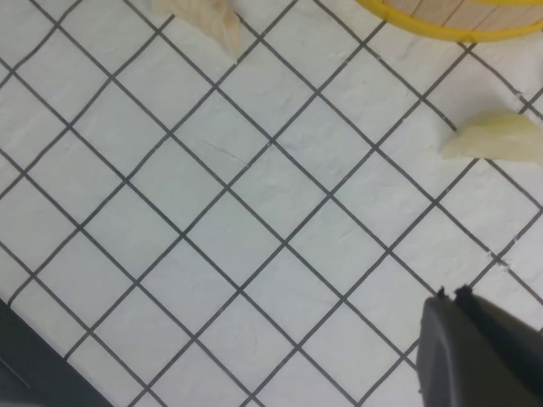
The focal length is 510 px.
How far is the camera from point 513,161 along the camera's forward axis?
31.4cm

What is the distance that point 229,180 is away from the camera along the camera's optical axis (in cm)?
31.2

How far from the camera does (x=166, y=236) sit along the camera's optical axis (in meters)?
0.31

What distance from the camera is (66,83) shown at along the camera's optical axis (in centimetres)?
31.6

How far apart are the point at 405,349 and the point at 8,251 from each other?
248 millimetres

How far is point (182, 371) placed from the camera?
306 millimetres

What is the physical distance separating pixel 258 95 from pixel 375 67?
0.240ft

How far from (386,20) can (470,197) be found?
4.68 inches

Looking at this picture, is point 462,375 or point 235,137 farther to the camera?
point 235,137

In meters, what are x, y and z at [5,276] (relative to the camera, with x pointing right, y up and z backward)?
(-0.163, -0.045, -0.310)

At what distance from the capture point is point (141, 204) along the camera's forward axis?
312mm

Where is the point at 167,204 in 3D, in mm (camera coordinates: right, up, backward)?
(-64, -1, -312)

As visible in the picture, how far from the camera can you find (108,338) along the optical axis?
0.31 m

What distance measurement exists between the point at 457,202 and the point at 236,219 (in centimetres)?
13.3

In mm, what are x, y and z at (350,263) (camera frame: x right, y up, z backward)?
(48, -36, -310)

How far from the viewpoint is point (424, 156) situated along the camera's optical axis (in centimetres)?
31.4

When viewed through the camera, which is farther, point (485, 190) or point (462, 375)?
point (485, 190)

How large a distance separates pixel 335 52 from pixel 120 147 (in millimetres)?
144

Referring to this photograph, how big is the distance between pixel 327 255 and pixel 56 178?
0.17m

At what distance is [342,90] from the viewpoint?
0.32m
